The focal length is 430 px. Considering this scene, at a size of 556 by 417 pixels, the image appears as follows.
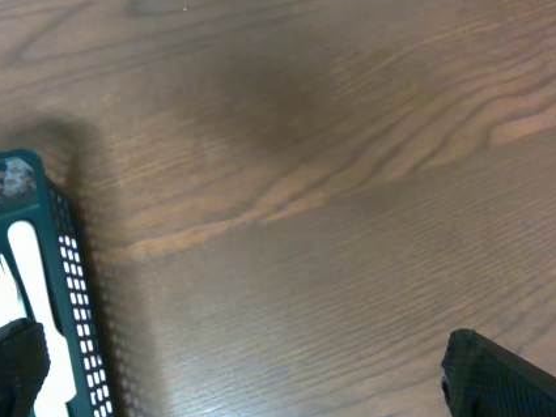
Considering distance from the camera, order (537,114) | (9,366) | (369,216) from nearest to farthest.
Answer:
1. (9,366)
2. (369,216)
3. (537,114)

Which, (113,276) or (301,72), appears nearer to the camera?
(113,276)

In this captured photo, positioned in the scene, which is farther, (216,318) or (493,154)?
(493,154)

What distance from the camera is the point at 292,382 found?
1.155ft

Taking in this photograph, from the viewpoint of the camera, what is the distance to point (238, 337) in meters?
0.358

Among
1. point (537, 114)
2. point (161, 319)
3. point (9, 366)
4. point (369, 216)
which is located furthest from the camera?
point (537, 114)

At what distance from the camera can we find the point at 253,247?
376 mm

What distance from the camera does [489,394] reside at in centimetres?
8.3

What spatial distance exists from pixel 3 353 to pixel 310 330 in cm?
30.4

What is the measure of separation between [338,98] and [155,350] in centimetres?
28.4

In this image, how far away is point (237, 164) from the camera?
39.3cm

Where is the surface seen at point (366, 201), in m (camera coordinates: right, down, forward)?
(0.079, -0.006, 0.389)

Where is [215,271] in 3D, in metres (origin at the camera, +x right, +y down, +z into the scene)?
(-0.056, 0.055, 0.370)

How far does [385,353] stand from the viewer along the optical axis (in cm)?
36.0

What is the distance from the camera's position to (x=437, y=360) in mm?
360

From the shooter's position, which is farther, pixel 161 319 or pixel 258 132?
pixel 258 132

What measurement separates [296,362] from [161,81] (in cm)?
29.1

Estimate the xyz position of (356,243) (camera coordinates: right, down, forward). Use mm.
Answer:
(68, 31, 380)

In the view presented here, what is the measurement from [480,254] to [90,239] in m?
0.344

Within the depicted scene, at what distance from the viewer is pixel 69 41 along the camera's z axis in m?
0.418

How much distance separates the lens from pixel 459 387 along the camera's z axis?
0.093 metres

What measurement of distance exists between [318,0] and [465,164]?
8.63 inches

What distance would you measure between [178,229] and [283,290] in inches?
4.23
